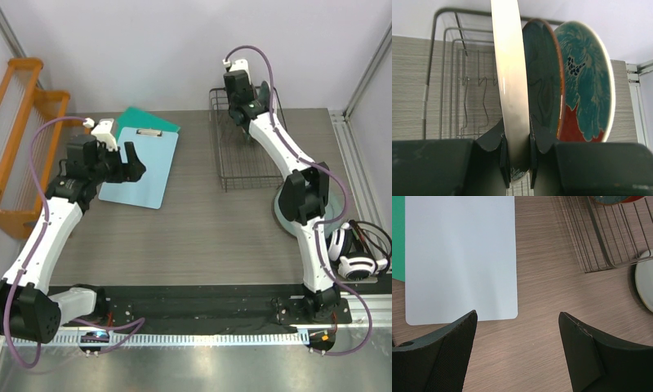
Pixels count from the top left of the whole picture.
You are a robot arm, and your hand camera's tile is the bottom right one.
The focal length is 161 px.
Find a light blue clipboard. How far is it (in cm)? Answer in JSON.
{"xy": [459, 257], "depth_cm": 33.2}
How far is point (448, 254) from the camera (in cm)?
32.6
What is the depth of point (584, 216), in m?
0.470
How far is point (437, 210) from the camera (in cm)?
32.4
